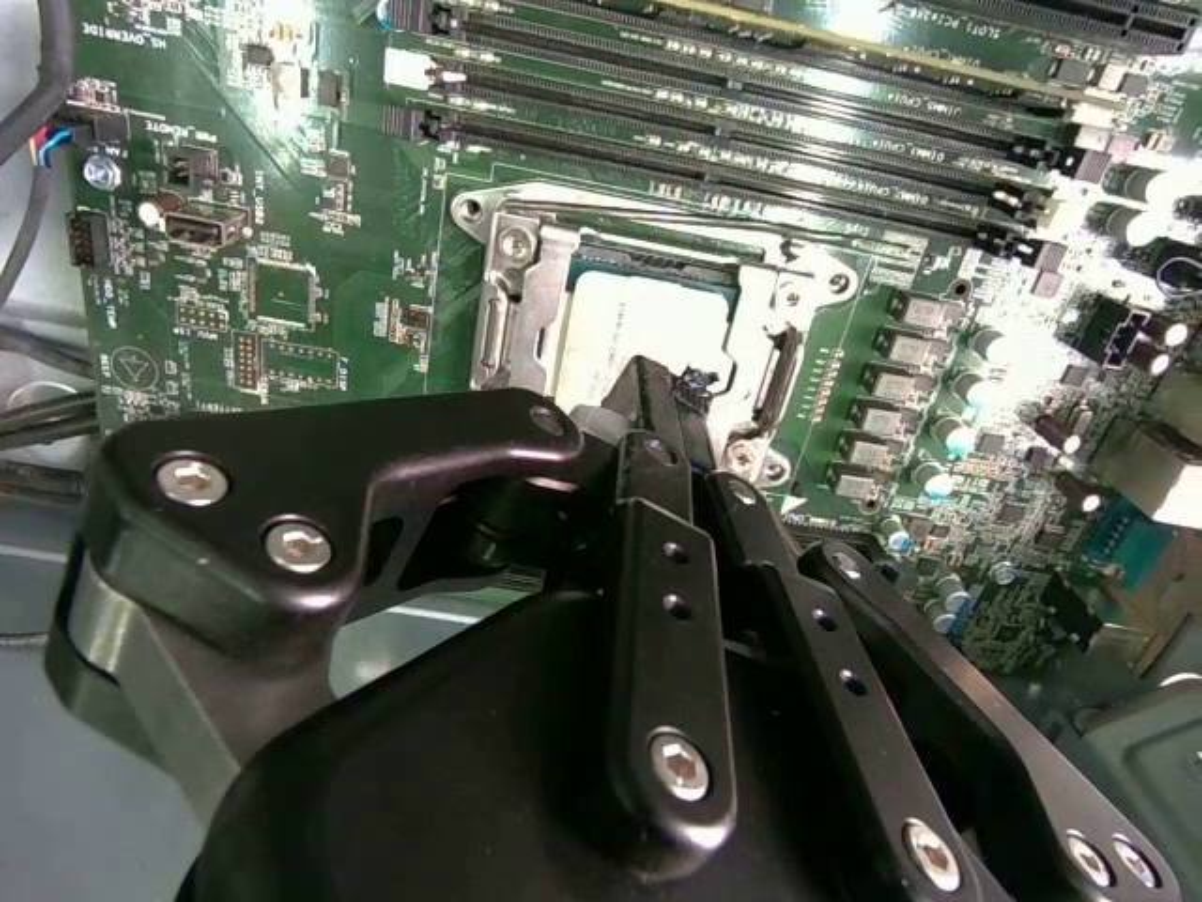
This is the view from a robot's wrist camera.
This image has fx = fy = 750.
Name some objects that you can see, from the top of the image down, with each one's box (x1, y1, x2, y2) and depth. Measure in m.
- green motherboard: [62, 0, 1202, 671], 0.188 m
- black cable: [0, 0, 75, 163], 0.155 m
- black RAM slot: [464, 19, 1012, 160], 0.163 m
- black RAM slot: [794, 47, 1065, 118], 0.167 m
- black RAM slot: [464, 66, 995, 209], 0.166 m
- black RAM slot: [438, 111, 977, 242], 0.172 m
- black cable: [0, 325, 92, 380], 0.212 m
- black cable: [0, 393, 96, 432], 0.215 m
- black cable: [0, 415, 100, 451], 0.217 m

